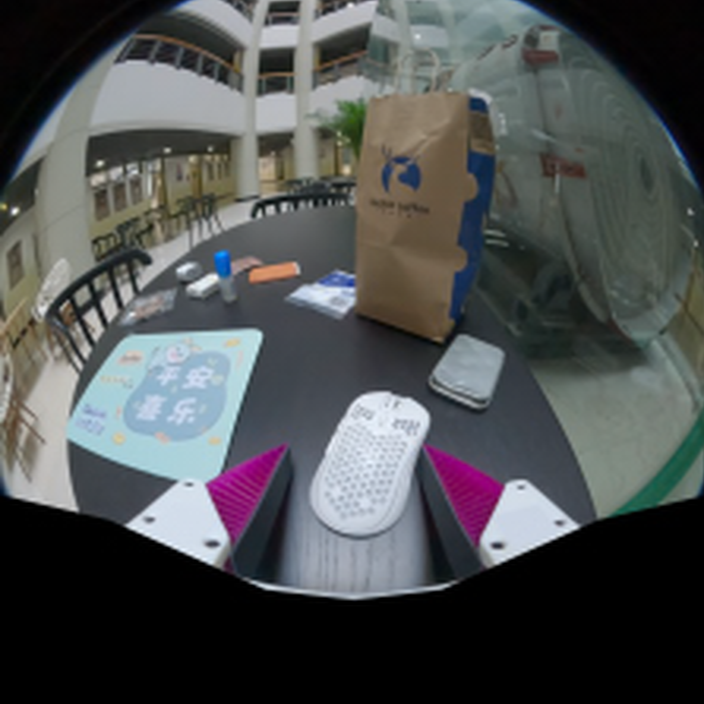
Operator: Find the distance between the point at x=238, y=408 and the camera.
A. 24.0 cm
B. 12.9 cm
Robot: A. 24.0 cm
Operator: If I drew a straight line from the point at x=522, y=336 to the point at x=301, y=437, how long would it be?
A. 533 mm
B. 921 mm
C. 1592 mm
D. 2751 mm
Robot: C. 1592 mm
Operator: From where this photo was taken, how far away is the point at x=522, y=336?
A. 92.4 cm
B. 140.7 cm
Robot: B. 140.7 cm
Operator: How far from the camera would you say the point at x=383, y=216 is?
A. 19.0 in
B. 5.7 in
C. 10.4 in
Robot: C. 10.4 in
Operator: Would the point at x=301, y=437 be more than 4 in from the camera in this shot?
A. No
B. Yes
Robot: B. Yes
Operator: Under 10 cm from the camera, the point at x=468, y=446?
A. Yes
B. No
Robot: B. No
